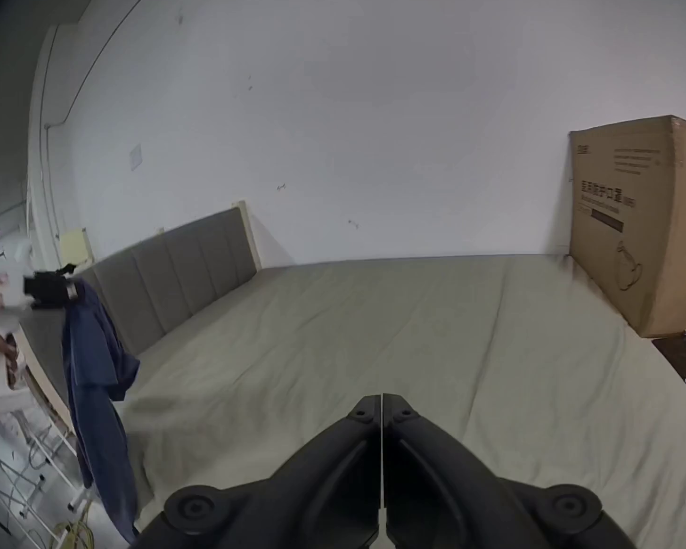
Query: Depth to the spot at pixel x=545, y=415, please. [mm] A rough figure will do. Leave out the unit.
Result: 290
Query: Depth to the spot at pixel x=530, y=246, please. [mm] A rough figure will do. Leave out the unit.
Result: 903
Query: Depth to the spot at pixel x=593, y=164, please. [mm] A rough figure will do. Leave out the unit.
Result: 542
Query: Depth to the spot at pixel x=291, y=120, please. [mm] A rough figure will do. Leave out the unit.
Result: 1090
Query: Depth to the spot at pixel x=382, y=105, please. [mm] A rough figure will do. Leave out the unit.
Result: 927
Query: Depth to the spot at pixel x=299, y=112, please. [mm] A rough figure will do. Leave out the unit.
Result: 1062
Query: Estimate the camera's range to the spot at pixel x=275, y=128. [mm] A rough figure will do. Leave out the unit.
Result: 1133
Query: how far is the spot at pixel x=593, y=164 from the spot at pixel x=382, y=105 in real life
[mm] A rough figure will do. Leave out the unit.
Result: 803
